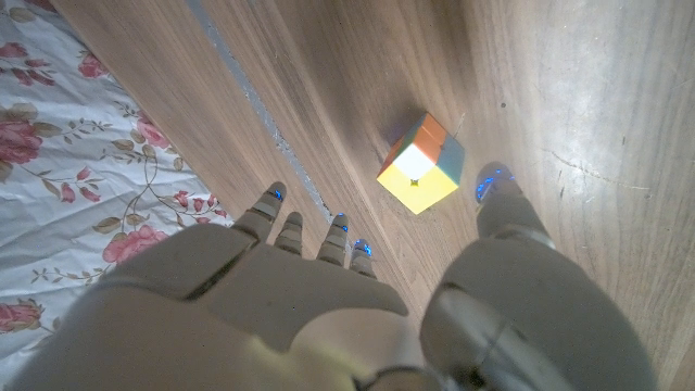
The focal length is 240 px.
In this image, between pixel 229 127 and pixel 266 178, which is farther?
pixel 266 178

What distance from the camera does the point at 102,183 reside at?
14.39 inches

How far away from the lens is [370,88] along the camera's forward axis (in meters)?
0.217

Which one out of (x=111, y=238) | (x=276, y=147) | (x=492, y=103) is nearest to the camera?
(x=492, y=103)

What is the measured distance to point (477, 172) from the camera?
22.3 centimetres

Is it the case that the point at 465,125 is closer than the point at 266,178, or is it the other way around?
the point at 465,125

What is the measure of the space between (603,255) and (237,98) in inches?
16.00

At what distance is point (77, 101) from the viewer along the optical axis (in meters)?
0.352

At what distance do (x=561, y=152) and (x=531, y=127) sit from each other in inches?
1.18

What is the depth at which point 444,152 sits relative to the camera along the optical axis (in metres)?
0.193

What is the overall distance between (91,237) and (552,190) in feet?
1.853

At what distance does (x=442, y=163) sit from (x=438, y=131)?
0.106ft

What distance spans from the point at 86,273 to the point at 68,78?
10.15 inches

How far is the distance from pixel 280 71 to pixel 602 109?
0.260m

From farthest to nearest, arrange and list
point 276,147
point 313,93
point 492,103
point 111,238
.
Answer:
point 111,238 → point 276,147 → point 313,93 → point 492,103

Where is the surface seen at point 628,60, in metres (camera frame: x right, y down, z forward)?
(0.162, -0.078, 0.142)

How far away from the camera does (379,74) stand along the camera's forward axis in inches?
8.15

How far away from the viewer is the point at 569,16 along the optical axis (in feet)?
0.465

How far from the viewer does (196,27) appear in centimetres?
25.6

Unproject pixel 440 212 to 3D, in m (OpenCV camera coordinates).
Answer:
(0.098, 0.009, 0.269)

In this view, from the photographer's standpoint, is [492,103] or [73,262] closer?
[492,103]

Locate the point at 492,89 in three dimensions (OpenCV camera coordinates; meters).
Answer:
(0.104, -0.078, 0.179)

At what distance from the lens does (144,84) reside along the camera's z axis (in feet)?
1.158
